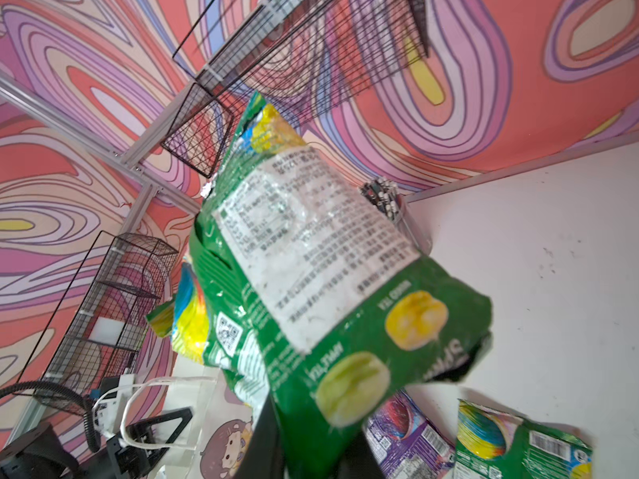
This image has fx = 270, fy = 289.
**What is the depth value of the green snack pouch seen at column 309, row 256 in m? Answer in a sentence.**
The green snack pouch seen at column 309, row 256 sits about 0.076 metres away.

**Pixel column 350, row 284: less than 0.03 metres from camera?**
no

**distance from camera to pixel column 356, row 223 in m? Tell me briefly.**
0.080 metres.

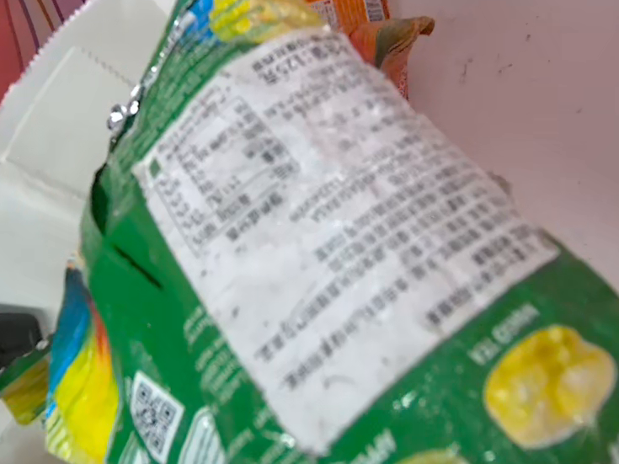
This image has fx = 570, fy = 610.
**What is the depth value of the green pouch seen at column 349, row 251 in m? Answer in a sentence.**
The green pouch seen at column 349, row 251 sits about 0.071 metres away.

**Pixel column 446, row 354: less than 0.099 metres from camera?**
yes

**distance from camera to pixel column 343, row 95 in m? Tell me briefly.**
0.085 metres.

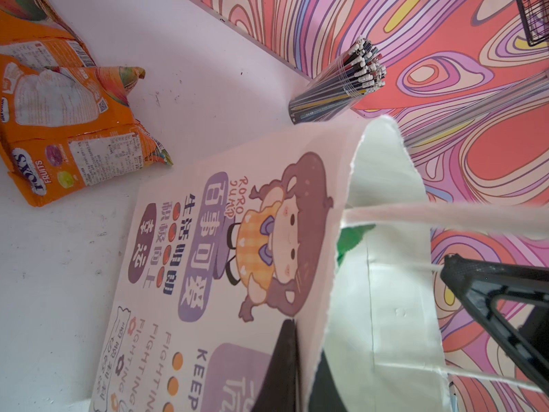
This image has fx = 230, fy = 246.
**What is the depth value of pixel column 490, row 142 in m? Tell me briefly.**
Pixel column 490, row 142 sits about 0.661 metres away.

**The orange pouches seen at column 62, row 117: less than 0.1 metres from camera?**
no

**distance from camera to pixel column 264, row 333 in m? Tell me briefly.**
0.104 metres.

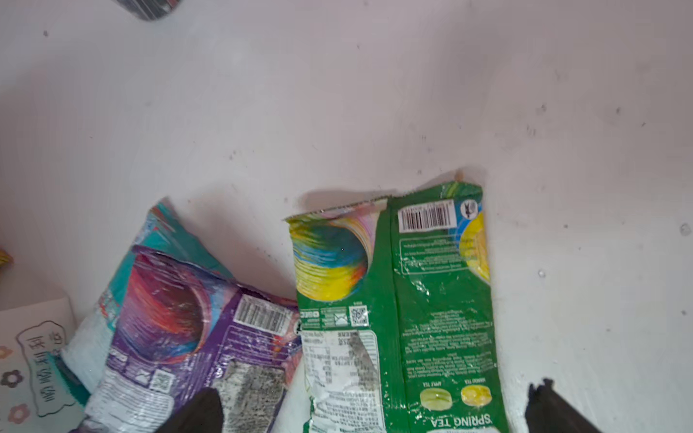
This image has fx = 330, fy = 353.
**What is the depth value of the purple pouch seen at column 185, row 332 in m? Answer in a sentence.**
The purple pouch seen at column 185, row 332 sits about 0.218 metres away.

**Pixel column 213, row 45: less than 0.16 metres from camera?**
no

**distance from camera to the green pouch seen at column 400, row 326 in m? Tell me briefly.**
0.201 metres.

